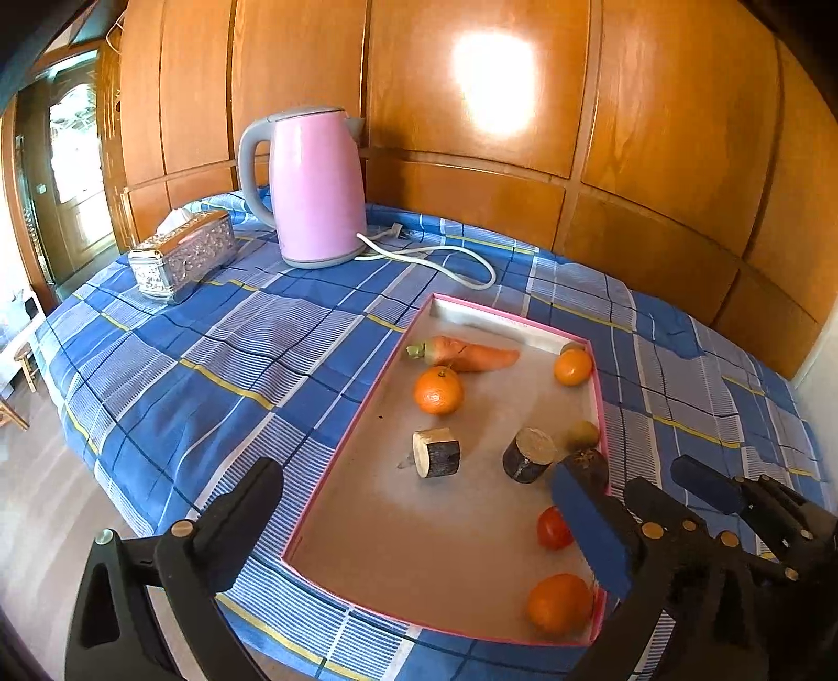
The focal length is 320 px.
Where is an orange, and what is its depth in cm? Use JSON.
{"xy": [438, 391], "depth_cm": 24.1}
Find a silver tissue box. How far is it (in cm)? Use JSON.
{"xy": [170, 263], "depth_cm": 34.6}
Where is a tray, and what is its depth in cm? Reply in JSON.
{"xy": [443, 554], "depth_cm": 17.5}
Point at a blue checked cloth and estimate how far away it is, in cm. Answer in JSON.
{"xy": [170, 401], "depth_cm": 24.3}
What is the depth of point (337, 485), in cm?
20.0
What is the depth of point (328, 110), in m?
0.309
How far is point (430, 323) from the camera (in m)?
0.344
